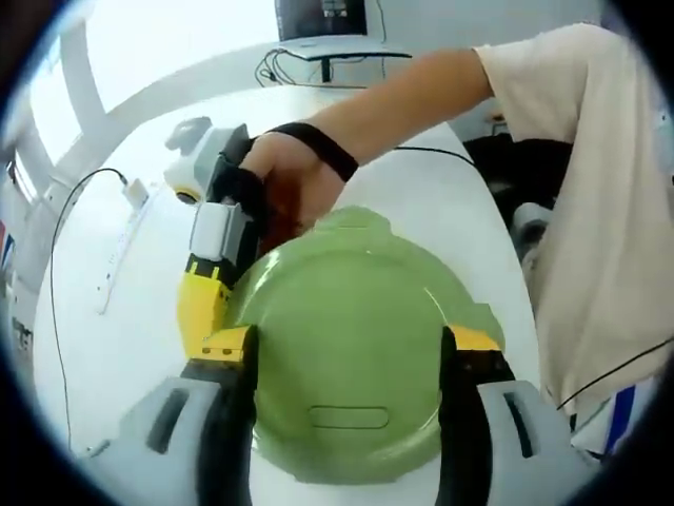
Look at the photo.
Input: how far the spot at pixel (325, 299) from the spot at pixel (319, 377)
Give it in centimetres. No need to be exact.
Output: 4
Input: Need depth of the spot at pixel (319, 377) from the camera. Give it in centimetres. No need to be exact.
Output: 10
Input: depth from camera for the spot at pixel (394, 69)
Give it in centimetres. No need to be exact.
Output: 74
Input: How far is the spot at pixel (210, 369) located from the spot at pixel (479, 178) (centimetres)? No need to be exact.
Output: 40
